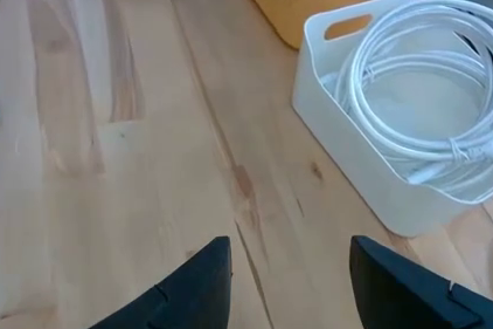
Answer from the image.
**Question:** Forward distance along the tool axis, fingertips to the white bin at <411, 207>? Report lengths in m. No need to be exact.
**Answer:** 0.17 m

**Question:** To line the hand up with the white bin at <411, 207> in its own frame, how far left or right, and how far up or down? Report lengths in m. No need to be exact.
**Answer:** right 0.10 m, down 0.05 m

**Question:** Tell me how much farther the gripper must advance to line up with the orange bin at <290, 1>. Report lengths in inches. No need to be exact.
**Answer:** 12 in

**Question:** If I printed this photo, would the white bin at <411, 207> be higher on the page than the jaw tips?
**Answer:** yes

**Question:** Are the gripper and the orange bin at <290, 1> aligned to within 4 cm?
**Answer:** no

